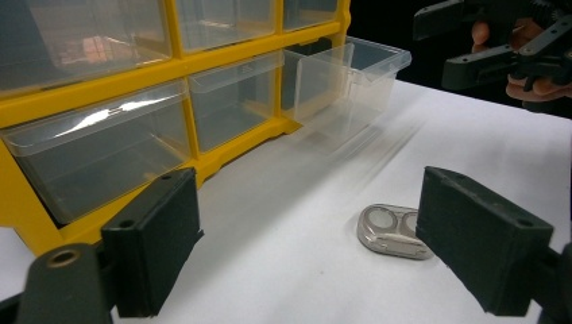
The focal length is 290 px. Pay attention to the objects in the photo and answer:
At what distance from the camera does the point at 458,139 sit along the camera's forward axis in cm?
38.1

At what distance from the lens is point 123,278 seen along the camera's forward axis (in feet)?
0.218

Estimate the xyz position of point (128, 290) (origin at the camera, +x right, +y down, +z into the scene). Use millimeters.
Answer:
(-36, 30, 67)

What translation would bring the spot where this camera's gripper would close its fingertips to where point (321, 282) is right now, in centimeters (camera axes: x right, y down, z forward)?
(1.5, 7.8, 9.2)

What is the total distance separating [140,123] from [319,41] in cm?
24.3

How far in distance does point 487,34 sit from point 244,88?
223 mm

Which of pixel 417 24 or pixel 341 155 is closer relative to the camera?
pixel 417 24

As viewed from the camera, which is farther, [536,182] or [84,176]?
[536,182]

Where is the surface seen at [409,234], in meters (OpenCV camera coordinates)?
(0.095, 0.055, 0.221)

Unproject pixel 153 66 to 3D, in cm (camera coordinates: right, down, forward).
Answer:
(-9.4, -6.8, 20.9)

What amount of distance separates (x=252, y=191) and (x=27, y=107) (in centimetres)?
17.5

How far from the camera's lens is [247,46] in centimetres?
26.9

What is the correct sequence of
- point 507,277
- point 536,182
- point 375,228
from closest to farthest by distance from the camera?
point 507,277 < point 375,228 < point 536,182

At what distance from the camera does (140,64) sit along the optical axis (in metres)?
0.206

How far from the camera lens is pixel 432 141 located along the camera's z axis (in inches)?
14.75

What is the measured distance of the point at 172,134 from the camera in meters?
0.249

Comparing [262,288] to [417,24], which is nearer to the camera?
[262,288]

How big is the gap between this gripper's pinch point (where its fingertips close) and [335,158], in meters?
0.226

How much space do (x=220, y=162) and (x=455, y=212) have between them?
0.238 meters

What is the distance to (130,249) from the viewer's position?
0.064m

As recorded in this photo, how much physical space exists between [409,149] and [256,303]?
26.1cm

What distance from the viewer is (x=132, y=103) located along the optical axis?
0.203 meters

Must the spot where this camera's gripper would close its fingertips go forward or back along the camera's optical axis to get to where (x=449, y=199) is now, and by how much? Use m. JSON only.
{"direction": "back", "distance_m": 0.028}

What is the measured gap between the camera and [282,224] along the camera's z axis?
0.247 meters

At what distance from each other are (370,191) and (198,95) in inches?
7.29

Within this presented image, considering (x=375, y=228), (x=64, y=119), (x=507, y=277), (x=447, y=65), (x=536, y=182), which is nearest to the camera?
(x=507, y=277)

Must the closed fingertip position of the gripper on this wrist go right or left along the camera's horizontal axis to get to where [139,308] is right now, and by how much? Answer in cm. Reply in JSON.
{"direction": "left", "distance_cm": 4.5}
